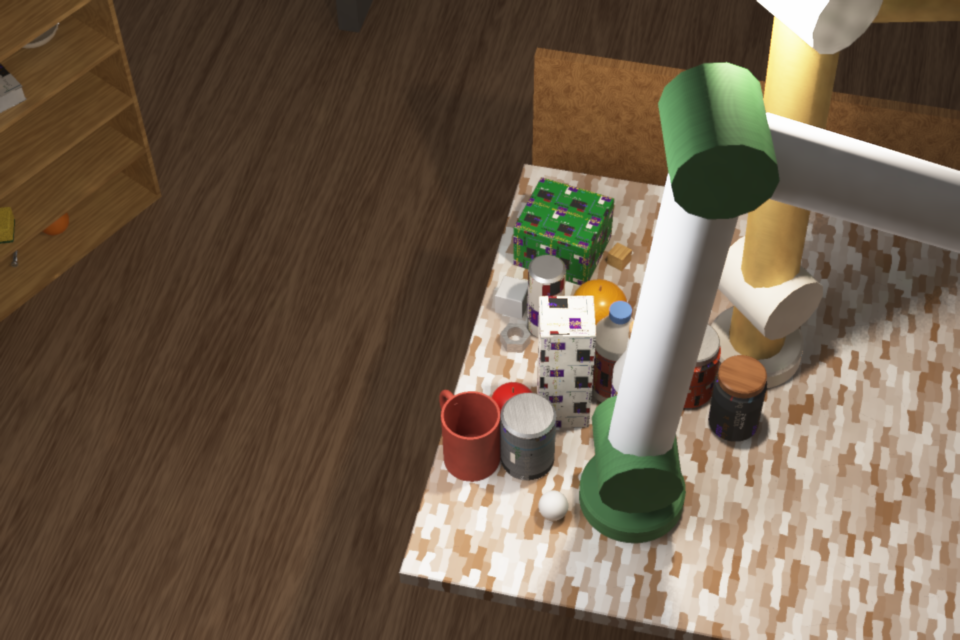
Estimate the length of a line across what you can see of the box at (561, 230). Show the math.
Real size ≈ 13.9 cm
Edges: (519, 217), (606, 244)
Size in the image = √((606 - 519)² + (244 - 217)²) = 91 px
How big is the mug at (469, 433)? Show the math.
Real size ≈ 12.3 cm
Edges: (469, 391), (469, 481)
Size in the image = 481 - 391 = 90 px
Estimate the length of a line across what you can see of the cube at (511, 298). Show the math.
Real size ≈ 5.5 cm
Edges: (507, 315), (516, 279)
Size in the image = √((516 - 507)² + (315 - 279)²) = 37 px
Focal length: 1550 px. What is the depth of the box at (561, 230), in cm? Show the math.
Distance = focal length × real size / size in the image = 1550 × 13.9 / 91 = 236.8 cm
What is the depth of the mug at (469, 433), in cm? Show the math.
Distance = focal length × real size / size in the image = 1550 × 12.3 / 90 = 211.8 cm
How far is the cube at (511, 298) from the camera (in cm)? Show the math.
Distance = focal length × real size / size in the image = 1550 × 5.5 / 37 = 230.4 cm
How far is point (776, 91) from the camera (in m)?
1.810
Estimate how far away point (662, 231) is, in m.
1.658
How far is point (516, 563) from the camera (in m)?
2.042
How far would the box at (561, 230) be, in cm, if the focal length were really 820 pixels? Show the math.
Distance = focal length × real size / size in the image = 820 × 13.9 / 91 = 125.3 cm
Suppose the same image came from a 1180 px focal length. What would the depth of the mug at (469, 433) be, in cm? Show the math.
Distance = focal length × real size / size in the image = 1180 × 12.3 / 90 = 161.3 cm
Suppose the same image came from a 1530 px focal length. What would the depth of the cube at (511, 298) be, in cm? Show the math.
Distance = focal length × real size / size in the image = 1530 × 5.5 / 37 = 227.4 cm
